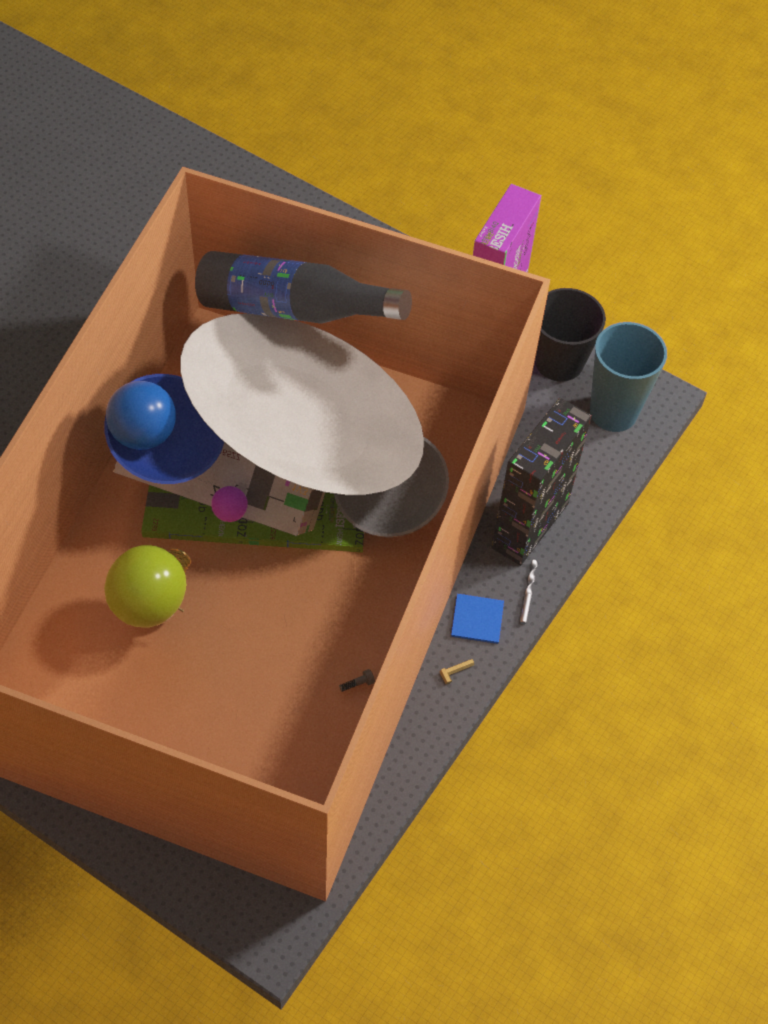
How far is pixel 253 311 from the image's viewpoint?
1578 mm

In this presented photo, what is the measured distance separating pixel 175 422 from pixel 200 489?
0.072m

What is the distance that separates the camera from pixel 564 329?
173.1cm

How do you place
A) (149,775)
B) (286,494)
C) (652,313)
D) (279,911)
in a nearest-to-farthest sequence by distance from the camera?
1. (149,775)
2. (279,911)
3. (286,494)
4. (652,313)

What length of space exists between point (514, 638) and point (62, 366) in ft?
1.714

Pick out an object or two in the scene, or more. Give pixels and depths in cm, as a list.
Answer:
- tile (477, 618): 155.0 cm

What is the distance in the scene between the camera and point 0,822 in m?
2.173

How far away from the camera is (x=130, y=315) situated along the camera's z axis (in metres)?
1.555

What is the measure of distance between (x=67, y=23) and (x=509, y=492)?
199.8 centimetres

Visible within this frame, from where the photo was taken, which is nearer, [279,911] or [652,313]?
[279,911]

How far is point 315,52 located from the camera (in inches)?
120.29

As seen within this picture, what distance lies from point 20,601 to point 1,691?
279 millimetres

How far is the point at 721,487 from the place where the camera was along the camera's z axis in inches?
99.63

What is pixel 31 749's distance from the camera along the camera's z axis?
52.90 inches

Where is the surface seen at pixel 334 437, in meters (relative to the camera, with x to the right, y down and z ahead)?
(-0.050, -0.076, 1.545)

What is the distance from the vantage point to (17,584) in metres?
1.497

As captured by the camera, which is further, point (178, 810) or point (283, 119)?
point (283, 119)

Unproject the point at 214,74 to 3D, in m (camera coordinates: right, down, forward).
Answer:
(-0.336, -0.866, 3.010)
